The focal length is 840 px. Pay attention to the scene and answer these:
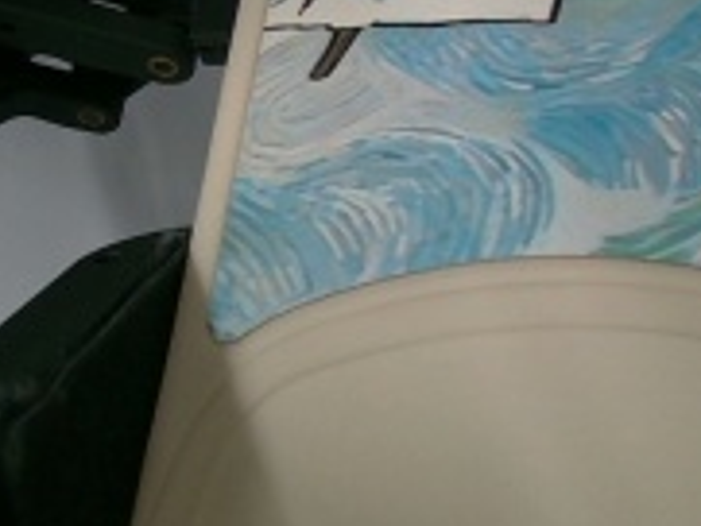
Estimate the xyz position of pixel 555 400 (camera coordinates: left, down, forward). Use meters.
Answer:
(-0.017, 0.011, 0.067)

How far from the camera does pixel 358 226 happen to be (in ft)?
0.251

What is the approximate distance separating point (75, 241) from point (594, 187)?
0.168 metres

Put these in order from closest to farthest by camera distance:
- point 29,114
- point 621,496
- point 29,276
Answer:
point 621,496
point 29,114
point 29,276

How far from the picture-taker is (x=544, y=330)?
0.069 meters

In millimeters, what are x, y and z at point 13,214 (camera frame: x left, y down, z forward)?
(83, -13, 223)

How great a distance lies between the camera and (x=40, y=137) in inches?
9.06

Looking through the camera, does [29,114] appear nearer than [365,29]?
No

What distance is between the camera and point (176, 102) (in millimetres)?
224

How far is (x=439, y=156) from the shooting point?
7.7 centimetres

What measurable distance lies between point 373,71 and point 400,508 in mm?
40

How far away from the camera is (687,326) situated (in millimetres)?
67

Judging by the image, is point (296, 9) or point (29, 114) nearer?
point (296, 9)

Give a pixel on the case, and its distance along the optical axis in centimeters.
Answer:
[555, 133], 7.5 centimeters

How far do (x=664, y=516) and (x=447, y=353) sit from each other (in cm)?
2.1

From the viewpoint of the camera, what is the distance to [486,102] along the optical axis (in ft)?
0.254

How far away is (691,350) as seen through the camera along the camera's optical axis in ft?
0.217

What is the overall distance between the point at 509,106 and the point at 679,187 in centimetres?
1.7
